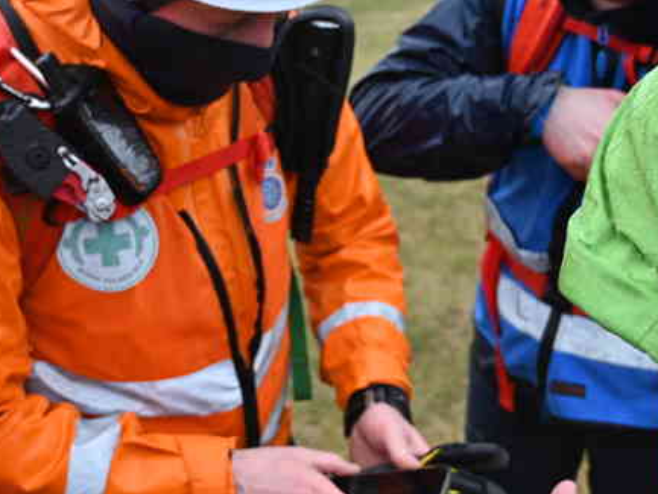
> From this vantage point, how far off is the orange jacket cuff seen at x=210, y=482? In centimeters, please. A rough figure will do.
110 centimeters
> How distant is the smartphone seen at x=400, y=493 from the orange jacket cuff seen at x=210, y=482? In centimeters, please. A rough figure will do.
19 centimeters
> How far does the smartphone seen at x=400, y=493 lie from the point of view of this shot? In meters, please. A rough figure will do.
1.13 meters
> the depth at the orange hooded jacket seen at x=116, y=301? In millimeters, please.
1099 millimeters
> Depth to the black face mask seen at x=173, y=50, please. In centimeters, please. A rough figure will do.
107 centimeters
